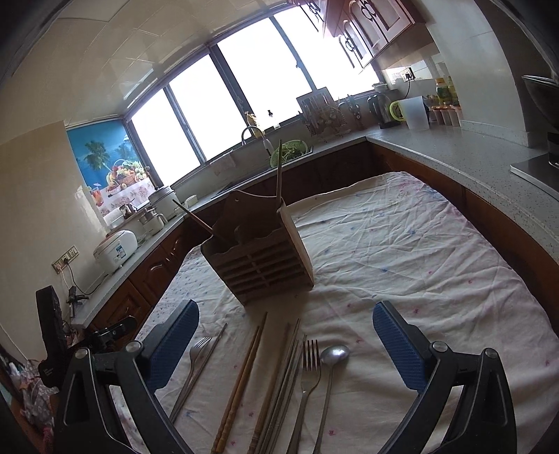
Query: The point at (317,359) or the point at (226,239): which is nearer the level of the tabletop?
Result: point at (317,359)
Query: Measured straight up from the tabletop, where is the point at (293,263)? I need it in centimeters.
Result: 5.1
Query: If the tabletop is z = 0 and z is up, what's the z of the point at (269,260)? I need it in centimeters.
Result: 6.9
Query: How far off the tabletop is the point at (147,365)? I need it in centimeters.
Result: 18.8
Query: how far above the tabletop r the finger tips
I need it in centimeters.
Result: 14.4
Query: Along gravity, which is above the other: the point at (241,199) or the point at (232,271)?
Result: point at (241,199)
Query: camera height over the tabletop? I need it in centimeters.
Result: 22.9
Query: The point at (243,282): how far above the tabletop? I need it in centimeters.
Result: 4.6
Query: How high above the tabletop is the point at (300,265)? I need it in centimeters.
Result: 4.3
